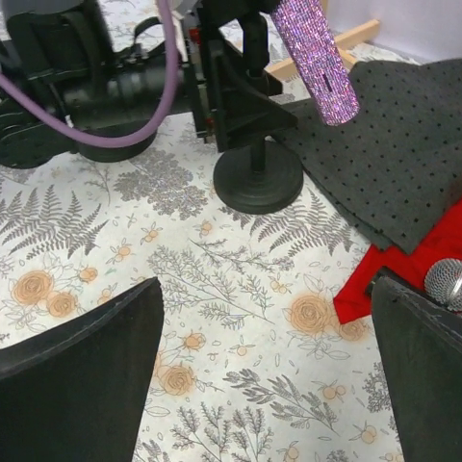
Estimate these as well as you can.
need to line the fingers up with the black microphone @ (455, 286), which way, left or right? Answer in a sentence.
With the gripper as reference, the black microphone @ (455, 286) sits to the right.

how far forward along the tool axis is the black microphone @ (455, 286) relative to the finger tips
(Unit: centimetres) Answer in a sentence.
Along the gripper's pointing direction, the black microphone @ (455, 286) lies ahead of the fingertips by 12.7 cm.

